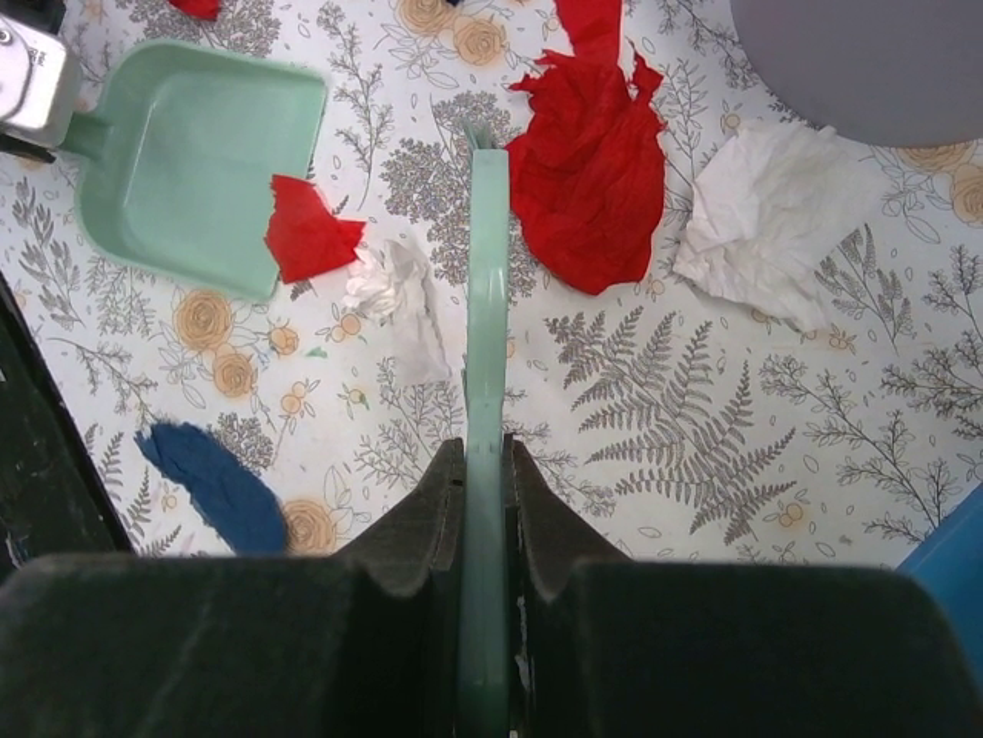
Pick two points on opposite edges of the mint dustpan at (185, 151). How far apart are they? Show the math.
Real span ≈ 14.4 cm
Opposite edges: (153, 269), (214, 51)
Apparent span = sqrt((214 - 153)^2 + (269 - 51)^2) = 226 px
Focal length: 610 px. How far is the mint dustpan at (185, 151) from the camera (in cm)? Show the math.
Distance = focal length * real span / apparent span = 610 * 14.4 / 226 = 38.9 cm
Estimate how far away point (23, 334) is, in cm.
40.8
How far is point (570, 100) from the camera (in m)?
0.33
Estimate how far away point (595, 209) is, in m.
0.31
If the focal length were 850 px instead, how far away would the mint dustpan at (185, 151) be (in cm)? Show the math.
Distance = focal length * real span / apparent span = 850 * 14.4 / 226 = 54.2 cm
